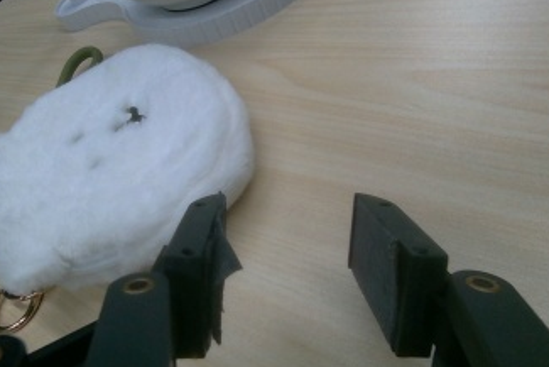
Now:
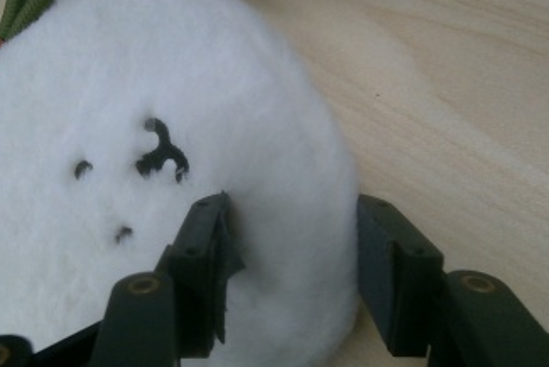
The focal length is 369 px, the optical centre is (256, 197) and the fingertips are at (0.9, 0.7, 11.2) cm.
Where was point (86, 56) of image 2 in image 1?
[97, 88]
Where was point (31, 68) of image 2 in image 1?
[62, 96]
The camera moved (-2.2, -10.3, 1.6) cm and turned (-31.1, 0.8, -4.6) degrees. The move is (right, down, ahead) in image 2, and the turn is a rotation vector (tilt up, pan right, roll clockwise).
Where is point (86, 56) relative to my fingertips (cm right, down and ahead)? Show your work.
In image 1: (97, 88)
Lens distortion: small
Corrected for the turn = (97, 88) rotated by (31.1, -0.8, 4.6) degrees = (43, -231)
Parallax in y = -231 - 56 = -287 px
Pixels from centre = -231 - 197 = -428 px
Depth = (focal length · move down - pixels from centre · move ahead) / parallax = (369 · (-10.3) - (-428) · 1.6) / (-287) = (-3800.7 - (-684.8)) / (-287) = -3115.9 / (-287) = 10.9 cm
Right of the camera = (x - centre x) · depth / focal length = (86 - 256) · 10.9 / 369 = -5.0 cm
Down from the camera = (y - centre y) · depth / focal length = (56 - 197) · 10.9 / 369 = -4.2 cm
From the fingertips = (right, down, depth) - fingertips = (-5.0, -4.2, 10.9) - (0.9, 0.7, 11.2) = (-5.9, -4.9, -0.3) cm
Would the fingertips close on that exact spot? no
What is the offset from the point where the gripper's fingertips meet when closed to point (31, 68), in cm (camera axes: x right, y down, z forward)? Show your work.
In image 1: (62, 96)
Lens distortion: small
Corrected for the turn = (62, 96) rotated by (31.1, -0.8, 4.6) degrees = (-6, -220)
Parallax in y = -220 - 68 = -288 px
Pixels from centre = -220 - 197 = -417 px
Depth = (focal length · move down - pixels from centre · move ahead) / parallax = (369 · (-10.3) - (-417) · 1.6) / (-288) = (-3800.7 - (-667.2)) / (-288) = -3133.5 / (-288) = 10.9 cm
Right of the camera = (x - centre x) · depth / focal length = (31 - 256) · 10.9 / 369 = -6.6 cm
Down from the camera = (y - centre y) · depth / focal length = (68 - 197) · 10.9 / 369 = -3.8 cm
From the fingertips = (right, down, depth) - fingertips = (-6.6, -3.8, 10.9) - (0.9, 0.7, 11.2) = (-7.5, -4.5, -0.3) cm
Would the fingertips close on that exact spot? no
